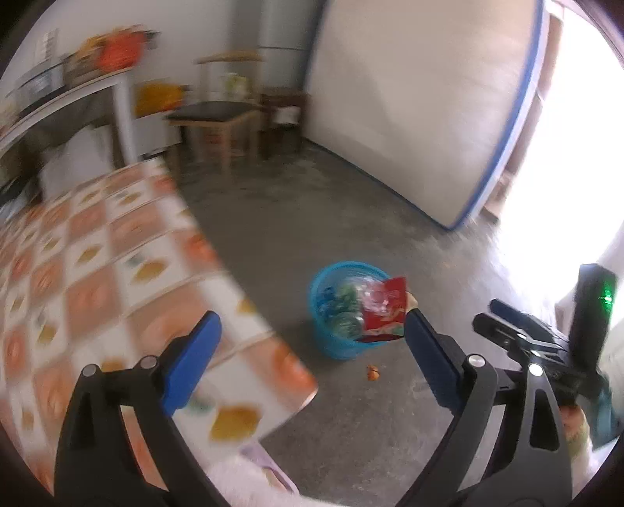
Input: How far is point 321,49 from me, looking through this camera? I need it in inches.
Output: 52.8 in
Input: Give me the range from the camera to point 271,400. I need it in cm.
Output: 17.5 cm
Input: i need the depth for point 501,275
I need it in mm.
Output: 1047 mm
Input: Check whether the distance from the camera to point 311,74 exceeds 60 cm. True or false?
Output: true
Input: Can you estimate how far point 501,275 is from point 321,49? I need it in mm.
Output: 1950 mm
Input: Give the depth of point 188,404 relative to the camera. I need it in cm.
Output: 15.6 cm
